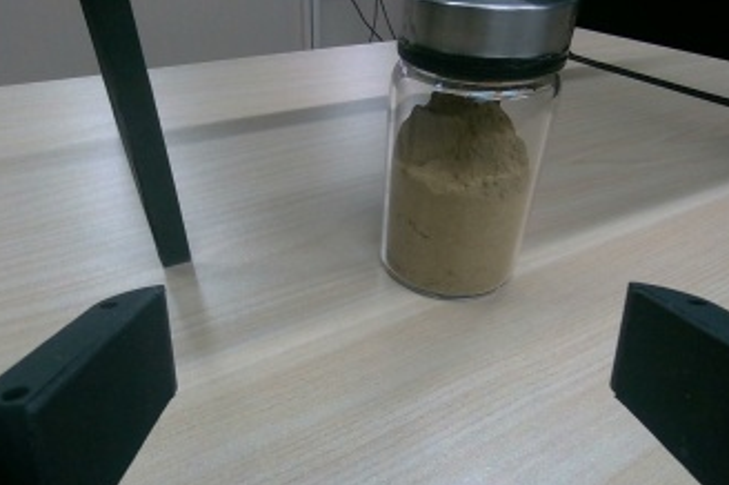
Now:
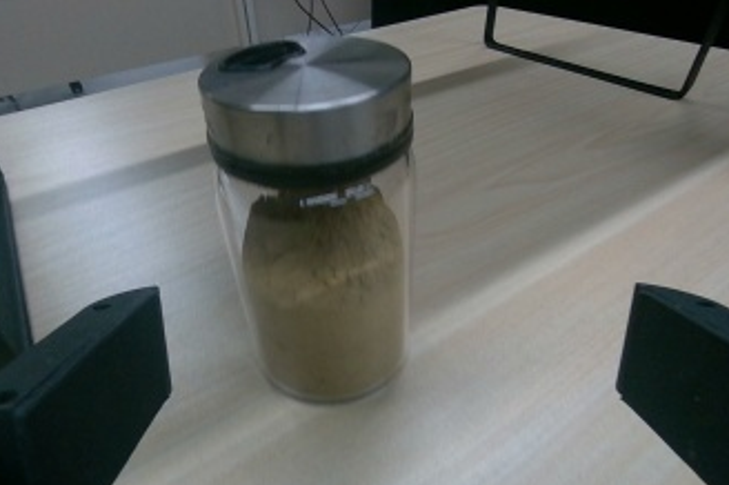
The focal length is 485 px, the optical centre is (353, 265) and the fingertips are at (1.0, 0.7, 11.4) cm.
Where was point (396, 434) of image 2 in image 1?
[505, 328]
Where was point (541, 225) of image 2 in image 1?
[624, 194]
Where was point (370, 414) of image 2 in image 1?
[482, 311]
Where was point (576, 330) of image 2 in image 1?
[664, 271]
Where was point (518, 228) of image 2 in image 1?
[603, 194]
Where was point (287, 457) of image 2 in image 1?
[415, 332]
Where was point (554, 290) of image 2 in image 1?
[641, 242]
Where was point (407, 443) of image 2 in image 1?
[515, 335]
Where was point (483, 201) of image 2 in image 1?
[567, 171]
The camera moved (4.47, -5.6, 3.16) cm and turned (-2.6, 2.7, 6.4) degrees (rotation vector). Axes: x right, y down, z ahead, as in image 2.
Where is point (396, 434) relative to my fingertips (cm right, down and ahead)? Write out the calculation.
Same point in image 1: (505, 328)
Lens distortion: small
With the camera's turn undone = (505, 328) rotated by (2.6, -2.7, -6.4) degrees = (484, 289)
Parallax in y = 289 − 434 = -145 px
Pixels from centre = 289 − 265 = 24 px
Depth = (focal length × move down − pixels from centre × move ahead) / parallax = (485 × (-5.6) − 24 × 3.16) / (-145) = (-2716 − 75.84) / (-145) = -2791.84 / (-145) = 19.3 cm
Right of the camera = (x − centre x) × depth / focal length = (396 − 353) × 19.3 / 485 = 1.7 cm
Down from the camera = (y − centre y) × depth / focal length = (434 − 265) × 19.3 / 485 = 6.7 cm
From the fingertips = (right, down, depth) − fingertips = (1.7, 6.7, 19.3) − (1.0, 0.7, 11.4) = (0.7, 6.0, 7.9) cm
Between the fingers? no
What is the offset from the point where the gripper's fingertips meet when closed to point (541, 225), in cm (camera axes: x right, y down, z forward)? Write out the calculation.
Same point in image 1: (624, 194)
Lens distortion: small
With the camera's turn undone = (624, 194) rotated by (2.6, -2.7, -6.4) degrees = (586, 145)
Parallax in y = 145 − 225 = -80 px
Pixels from centre = 145 − 265 = -120 px
Depth = (focal length × move down − pixels from centre × move ahead) / parallax = (485 × (-5.6) − (-120) × 3.16) / (-80) = (-2716 − (-379.2)) / (-80) = -2336.8 / (-80) = 29.2 cm
Right of the camera = (x − centre x) × depth / focal length = (541 − 353) × 29.2 / 485 = 11.3 cm
Down from the camera = (y − centre y) × depth / focal length = (225 − 265) × 29.2 / 485 = -2.4 cm
From the fingertips = (right, down, depth) − fingertips = (11.3, -2.4, 29.2) − (1.0, 0.7, 11.4) = (10.3, -3.1, 17.8) cm
Between the fingers? no
